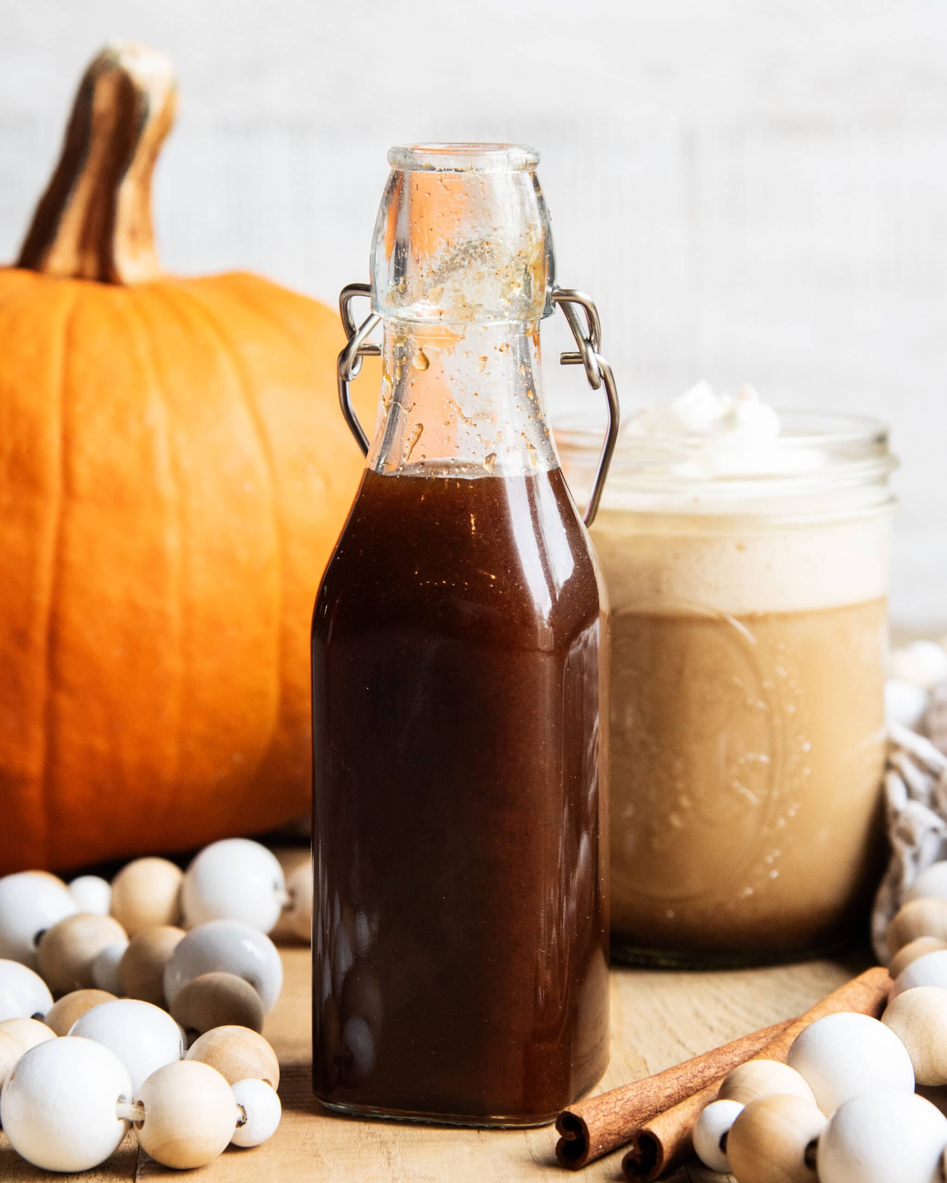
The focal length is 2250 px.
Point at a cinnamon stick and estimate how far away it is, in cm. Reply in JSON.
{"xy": [645, 1099], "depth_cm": 43.7}
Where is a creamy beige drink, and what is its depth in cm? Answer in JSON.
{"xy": [743, 692], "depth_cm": 51.6}
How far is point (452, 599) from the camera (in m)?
0.424
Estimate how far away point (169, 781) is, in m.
0.582
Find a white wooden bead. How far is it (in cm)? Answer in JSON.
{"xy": [850, 1059], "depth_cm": 42.7}
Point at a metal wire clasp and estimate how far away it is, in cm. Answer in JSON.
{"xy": [578, 357], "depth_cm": 45.9}
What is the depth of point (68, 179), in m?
0.605
